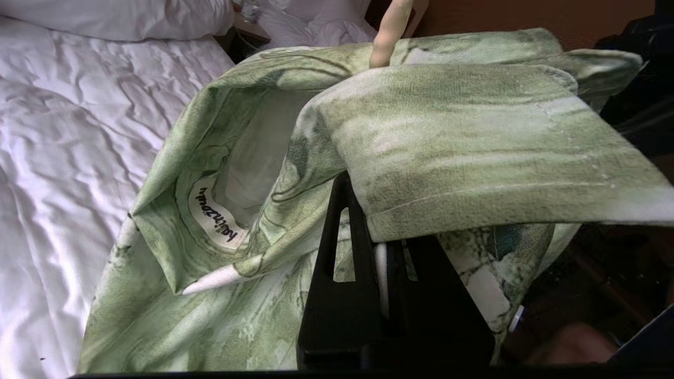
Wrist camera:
Looking at the surface at (48, 126) and the surface at (41, 229), the one further back is the surface at (48, 126).
Depth-wise, of the surface at (53, 219) and the surface at (79, 55), the nearer is the surface at (53, 219).
The distance from the camera to the surface at (21, 352) comes out to 30.9 cm.
